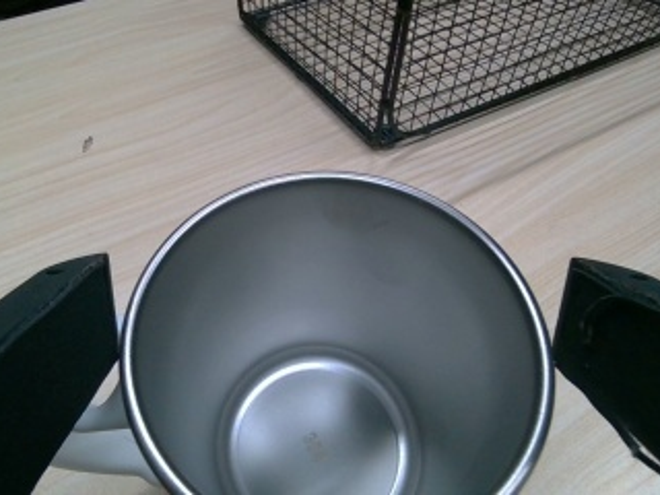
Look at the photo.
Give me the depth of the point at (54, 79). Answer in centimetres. Relative to the camera, the point at (54, 79) sits at a depth of 31.9 centimeters.
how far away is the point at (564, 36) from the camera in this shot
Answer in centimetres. Looking through the camera, the point at (564, 36) is about 36.9 centimeters away.
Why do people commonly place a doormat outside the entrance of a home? A doormat allows people to wipe dirt and moisture from their shoes before entering.
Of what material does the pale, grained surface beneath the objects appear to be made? Wood or wood laminate
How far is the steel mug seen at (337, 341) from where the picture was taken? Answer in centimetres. Looking through the camera, the steel mug seen at (337, 341) is about 11.7 centimeters away.
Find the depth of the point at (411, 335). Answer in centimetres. The point at (411, 335) has a depth from the camera of 10.6 centimeters.
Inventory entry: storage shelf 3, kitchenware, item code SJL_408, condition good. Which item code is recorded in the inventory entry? The recorded item code is SJL_408.
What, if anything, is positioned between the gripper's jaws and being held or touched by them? A metal mug
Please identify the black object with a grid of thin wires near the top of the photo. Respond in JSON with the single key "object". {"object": "wire mesh basket"}
